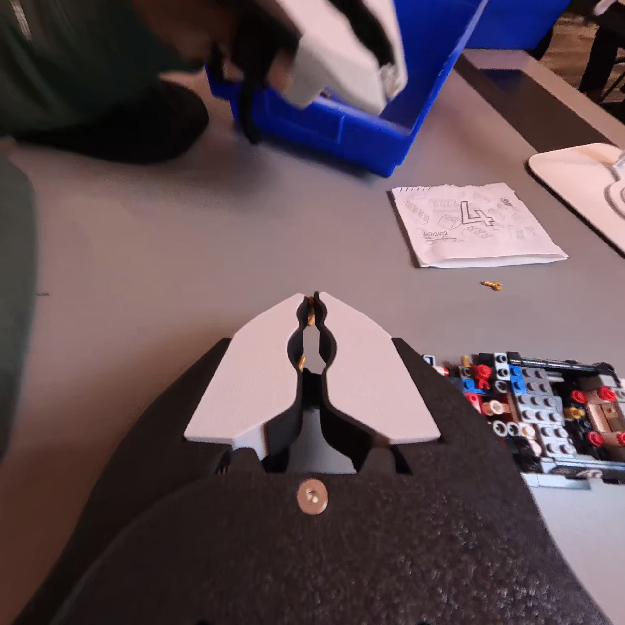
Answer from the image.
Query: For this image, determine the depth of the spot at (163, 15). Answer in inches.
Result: 6.9
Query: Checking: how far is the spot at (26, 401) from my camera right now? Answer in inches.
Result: 5.7
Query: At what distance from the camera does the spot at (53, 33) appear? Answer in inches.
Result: 7.4
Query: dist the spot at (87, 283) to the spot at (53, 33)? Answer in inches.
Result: 7.2
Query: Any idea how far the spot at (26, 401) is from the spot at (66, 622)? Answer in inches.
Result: 6.4
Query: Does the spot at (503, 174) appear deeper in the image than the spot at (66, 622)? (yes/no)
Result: Yes.
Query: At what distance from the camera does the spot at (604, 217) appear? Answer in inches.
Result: 10.7
